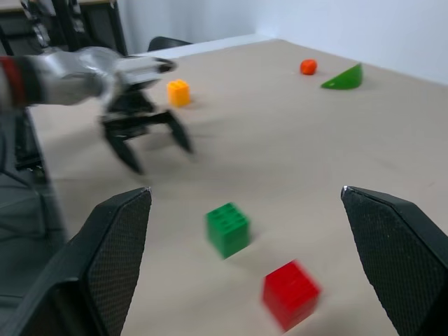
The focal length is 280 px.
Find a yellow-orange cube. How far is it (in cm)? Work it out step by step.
Location: (178, 92)
Endpoints: (178, 79), (178, 107)
Span in the image = 107 − 79 = 28 px
Real span ≈ 5.1 cm
Depth = focal length × real span ÷ span in the image = 280 × 5.1 ÷ 28 = 51.0 cm
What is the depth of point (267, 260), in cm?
25.6
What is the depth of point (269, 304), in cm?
21.0
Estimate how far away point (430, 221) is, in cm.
6.9
